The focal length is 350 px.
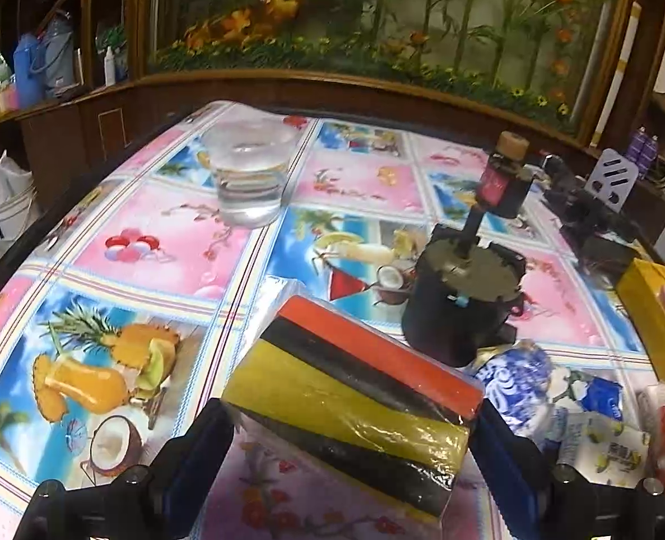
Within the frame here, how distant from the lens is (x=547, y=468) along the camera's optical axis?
0.064 metres

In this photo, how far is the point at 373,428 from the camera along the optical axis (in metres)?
0.094

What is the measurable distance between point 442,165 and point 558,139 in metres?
1.053

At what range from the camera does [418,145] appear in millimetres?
504

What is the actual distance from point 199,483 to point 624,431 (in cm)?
19.0

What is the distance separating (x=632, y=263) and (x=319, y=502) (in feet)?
1.196

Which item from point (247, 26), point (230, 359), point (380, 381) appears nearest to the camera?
point (380, 381)

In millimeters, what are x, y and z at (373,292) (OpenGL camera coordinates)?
(29, -15, -238)

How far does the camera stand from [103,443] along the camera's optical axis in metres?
0.129

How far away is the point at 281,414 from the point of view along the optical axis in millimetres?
100

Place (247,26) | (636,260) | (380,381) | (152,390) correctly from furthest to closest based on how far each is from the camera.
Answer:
1. (247,26)
2. (636,260)
3. (152,390)
4. (380,381)

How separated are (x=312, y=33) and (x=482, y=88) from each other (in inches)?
26.16

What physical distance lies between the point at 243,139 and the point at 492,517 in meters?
0.295

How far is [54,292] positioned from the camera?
0.186 metres

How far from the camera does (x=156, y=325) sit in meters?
0.192

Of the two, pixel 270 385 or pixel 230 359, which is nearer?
pixel 270 385

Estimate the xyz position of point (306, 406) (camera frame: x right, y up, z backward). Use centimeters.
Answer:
(-0.8, -4.2, -10.1)

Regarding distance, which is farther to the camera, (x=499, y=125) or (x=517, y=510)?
(x=499, y=125)

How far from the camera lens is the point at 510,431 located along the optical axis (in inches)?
3.25

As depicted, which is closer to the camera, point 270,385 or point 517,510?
point 517,510

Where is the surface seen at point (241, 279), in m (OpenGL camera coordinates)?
(-0.064, -0.006, -0.234)

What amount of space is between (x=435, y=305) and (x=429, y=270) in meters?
0.018

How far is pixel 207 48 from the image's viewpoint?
1.043m
